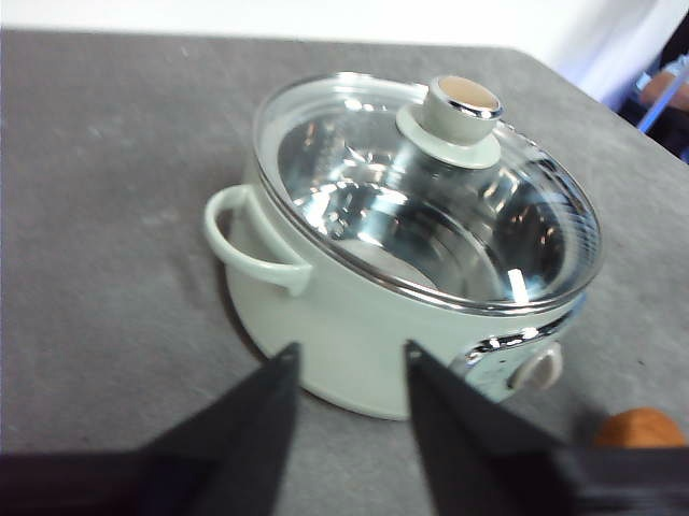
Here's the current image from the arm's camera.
Prompt: Does the surface at (399, 290) sit beyond the 100 mm mark from the camera? Format: JSON
Response: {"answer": true}

Prompt: camera to the surface at (561, 397) distance pls
Give it in millimeters. Roughly is fine. Format: JSON
Response: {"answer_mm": 409}

Prompt: camera to the surface at (387, 459) distance pls
Give it in millimeters. Roughly is fine. Format: JSON
Response: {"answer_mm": 326}

Prompt: Find the depth of the surface at (282, 304). Give it in millimeters. Roughly is fine. Format: JSON
Response: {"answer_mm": 287}

Prompt: depth of the surface at (157, 249)
Give it in millimeters. Roughly is fine. Format: JSON
Response: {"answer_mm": 394}

Prompt: Could you estimate how far the surface at (234, 206) is from the camera? Give it in millimeters. Roughly is fine. Format: JSON
Response: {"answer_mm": 284}

